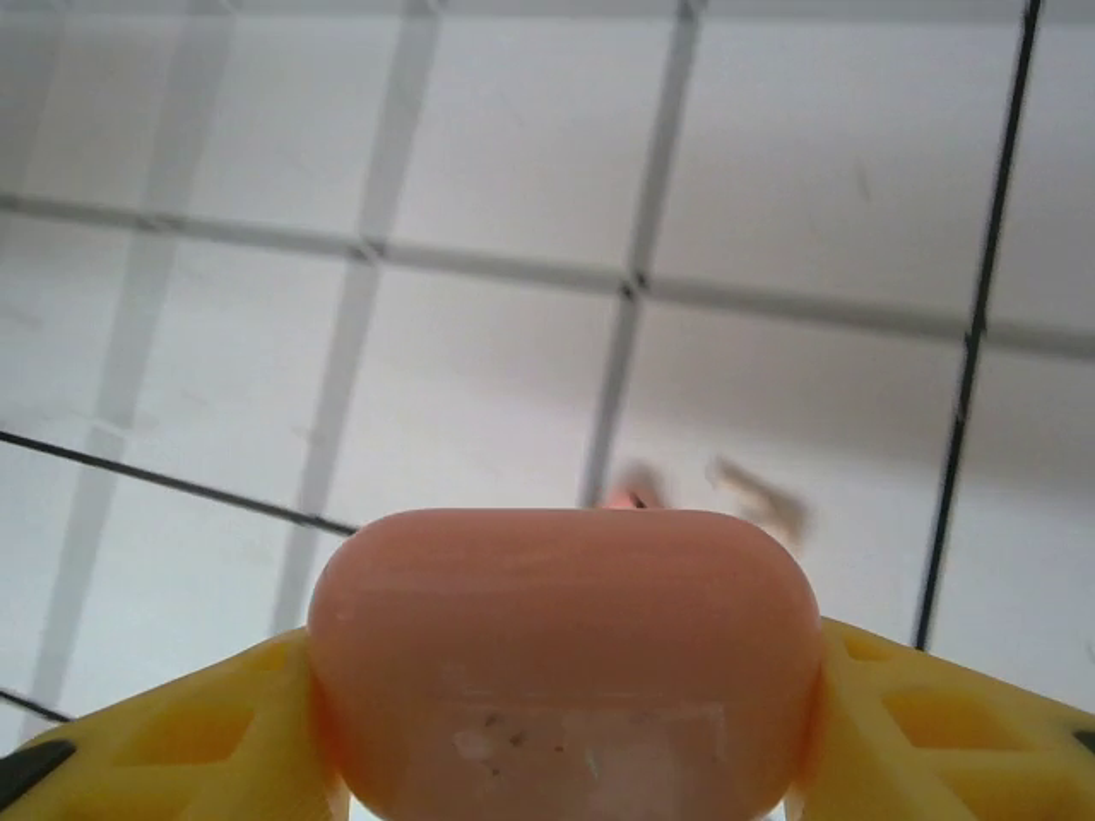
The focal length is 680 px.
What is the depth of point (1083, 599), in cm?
17.8
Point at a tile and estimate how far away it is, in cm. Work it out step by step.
Location: (834, 414)
Edge pixels: (618, 437), (935, 494)
Apparent span = √((935 - 618)² + (494 - 437)²) = 322 px
True span ≈ 9.2 cm
Depth = focal length · true span / apparent span = 680 · 9.2 / 322 = 19.4 cm
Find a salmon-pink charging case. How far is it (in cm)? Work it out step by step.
Location: (522, 666)
Edge pixels: (313, 665), (820, 665)
Apparent span = 820 - 313 = 507 px
True span ≈ 5.4 cm
Depth = focal length · true span / apparent span = 680 · 5.4 / 507 = 7.2 cm
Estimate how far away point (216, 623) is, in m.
0.248
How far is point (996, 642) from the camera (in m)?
0.182
